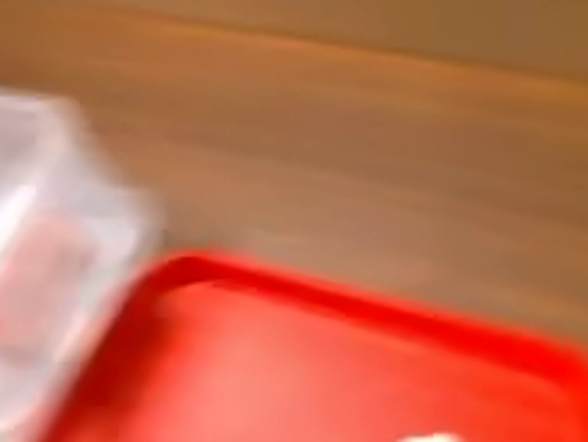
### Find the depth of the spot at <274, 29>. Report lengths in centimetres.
61.6 centimetres from the camera.

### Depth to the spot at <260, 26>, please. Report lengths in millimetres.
I'd estimate 623 millimetres.

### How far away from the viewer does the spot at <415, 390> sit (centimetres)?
I'd say 43.0 centimetres.

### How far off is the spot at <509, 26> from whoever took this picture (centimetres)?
Depth: 48.5 centimetres.

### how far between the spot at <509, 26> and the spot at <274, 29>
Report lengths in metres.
Roughly 0.187 metres in a straight line.

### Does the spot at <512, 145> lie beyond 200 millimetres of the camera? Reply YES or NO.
YES

